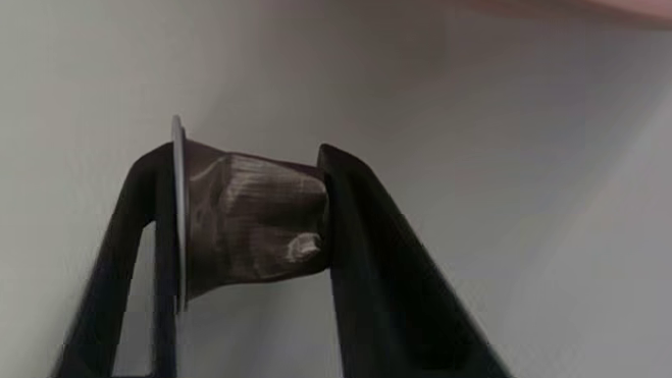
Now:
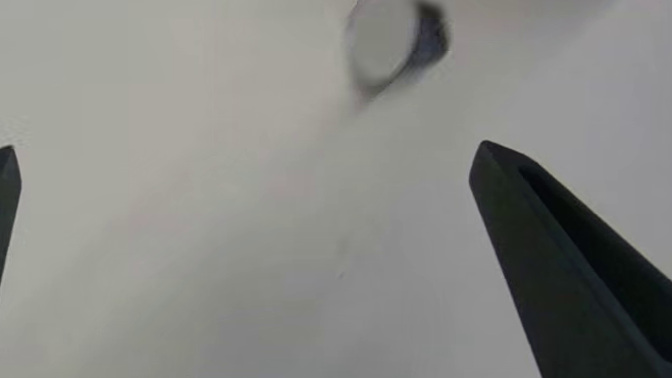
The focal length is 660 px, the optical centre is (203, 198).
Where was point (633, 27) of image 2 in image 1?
[647, 214]
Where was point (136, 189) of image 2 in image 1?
out of view
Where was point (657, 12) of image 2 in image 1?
out of view
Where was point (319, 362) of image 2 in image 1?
out of view
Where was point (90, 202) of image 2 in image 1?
out of view
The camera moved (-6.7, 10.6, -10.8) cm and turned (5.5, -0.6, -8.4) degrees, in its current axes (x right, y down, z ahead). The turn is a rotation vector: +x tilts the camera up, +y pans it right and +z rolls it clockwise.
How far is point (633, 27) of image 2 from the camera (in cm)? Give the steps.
Same point in image 1: (647, 214)
Lens distortion: small
Without the rotation = (647, 214) rotated by (-5.5, 0.6, 8.4) degrees = (650, 345)
Shift in y = 345 − 27 = 318 px
Pixels from centre = 345 − 198 = 147 px
Depth = (focal length × move down − pixels from centre × move ahead) ÷ shift = (660 × 10.6 − 147 × (-10.8)) ÷ 318 = (6996 − (-1587.6)) ÷ 318 = 8583.6 ÷ 318 = 27.0 cm
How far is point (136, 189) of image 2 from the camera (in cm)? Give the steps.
Same point in image 1: out of view, so can't triangulate
Depth ≈ 25.2 cm
